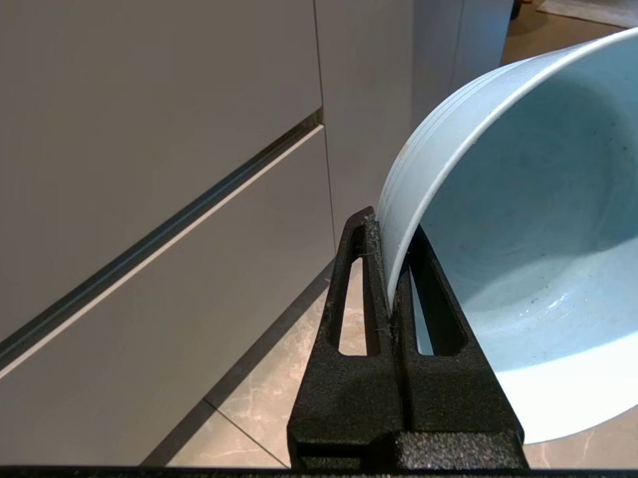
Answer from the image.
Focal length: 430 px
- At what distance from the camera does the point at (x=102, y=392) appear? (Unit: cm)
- Roughly 52.0 cm.
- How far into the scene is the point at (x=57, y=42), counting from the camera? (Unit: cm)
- Roughly 34.7 cm.
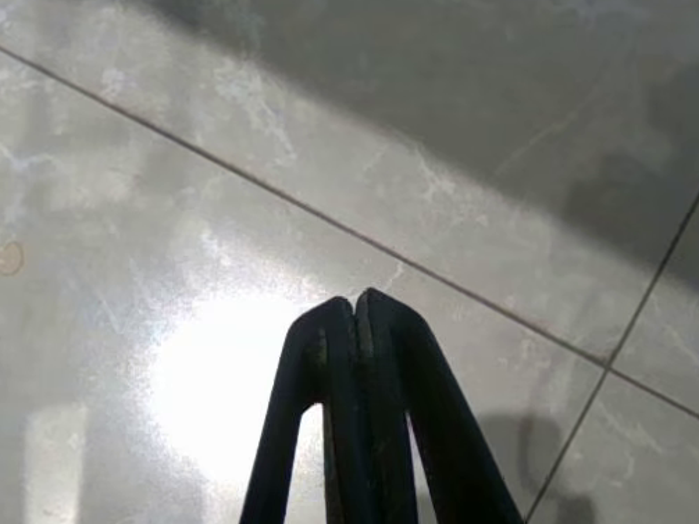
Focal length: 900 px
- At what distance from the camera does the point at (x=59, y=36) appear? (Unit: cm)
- Roughly 65.5 cm.
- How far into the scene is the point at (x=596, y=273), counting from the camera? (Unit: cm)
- Roughly 62.5 cm.
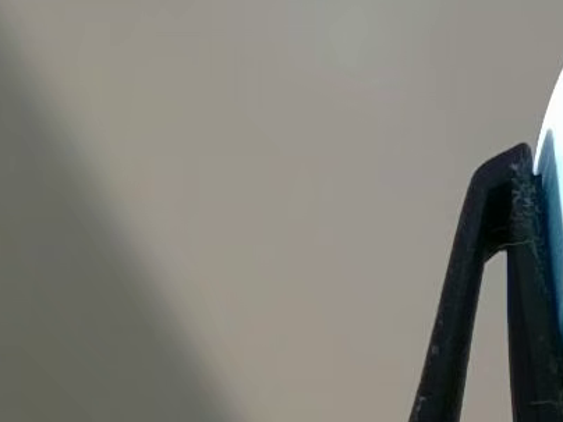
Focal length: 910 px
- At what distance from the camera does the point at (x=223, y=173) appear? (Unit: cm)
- Roughly 18.3 cm.
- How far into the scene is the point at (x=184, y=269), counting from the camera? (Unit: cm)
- Roughly 19.1 cm.
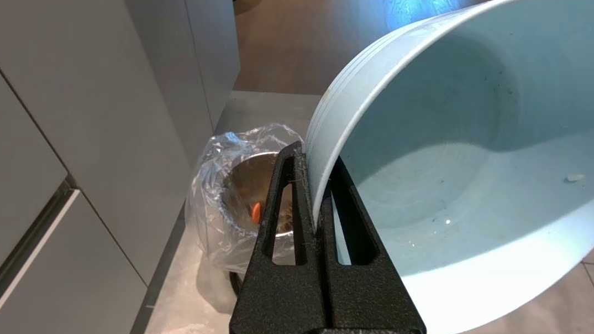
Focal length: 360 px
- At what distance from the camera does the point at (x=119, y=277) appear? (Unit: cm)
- Roughly 58.8 cm.
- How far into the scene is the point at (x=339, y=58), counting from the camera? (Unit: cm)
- Roughly 148.7 cm.
